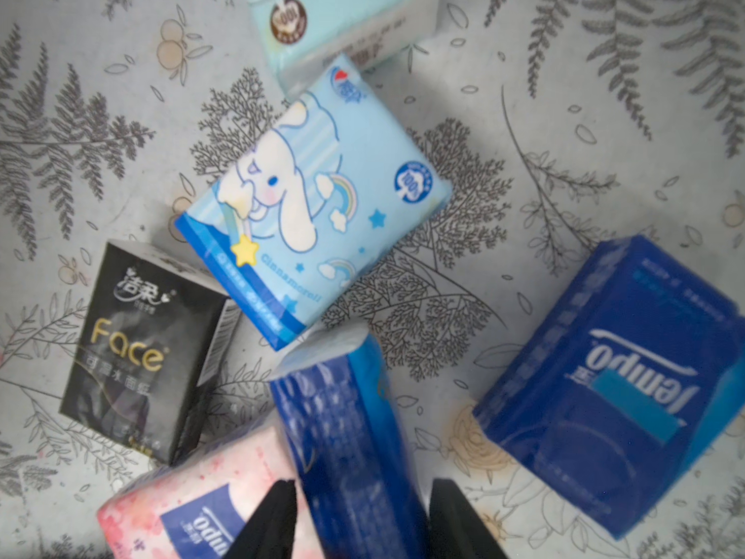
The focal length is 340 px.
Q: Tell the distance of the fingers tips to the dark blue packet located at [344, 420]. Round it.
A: Roughly 0.03 m.
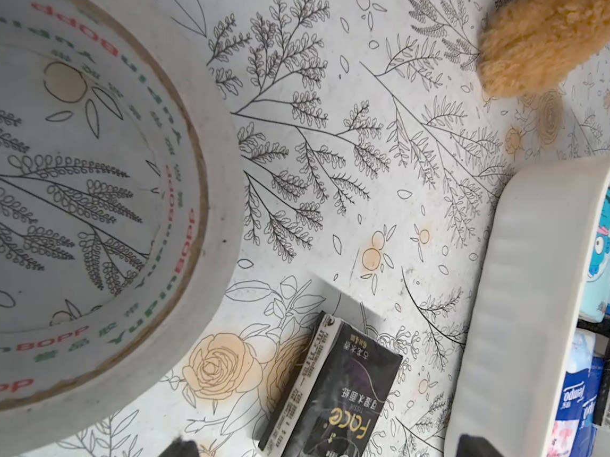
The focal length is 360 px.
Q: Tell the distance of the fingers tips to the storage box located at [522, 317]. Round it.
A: Roughly 0.17 m.
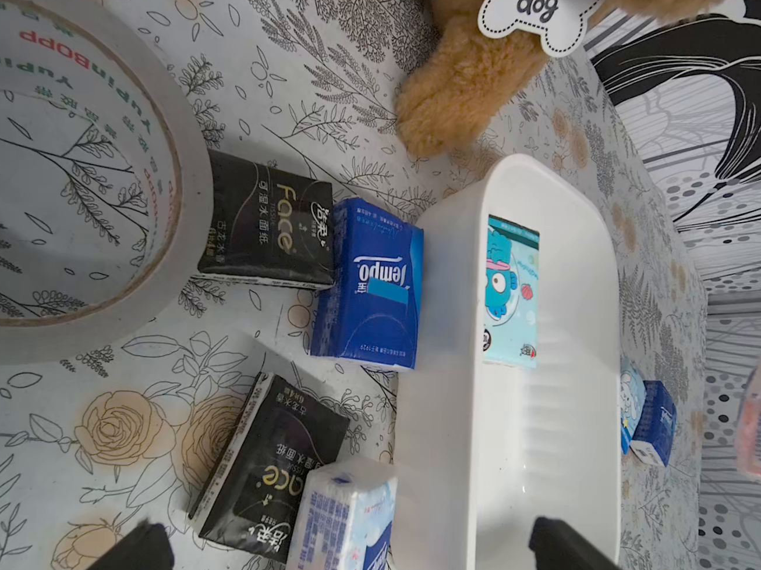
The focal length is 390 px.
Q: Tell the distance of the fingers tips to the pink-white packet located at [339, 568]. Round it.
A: Roughly 0.07 m.
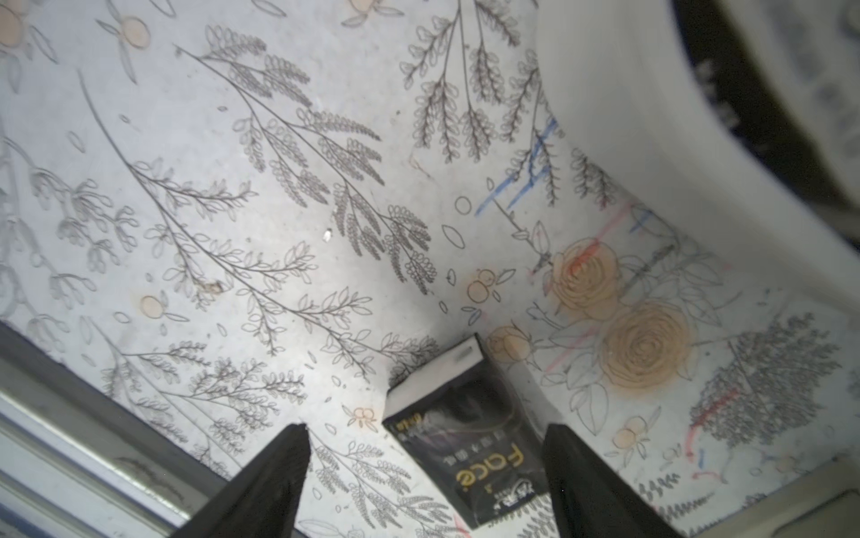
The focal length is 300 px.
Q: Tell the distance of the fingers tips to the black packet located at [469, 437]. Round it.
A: Roughly 0.02 m.
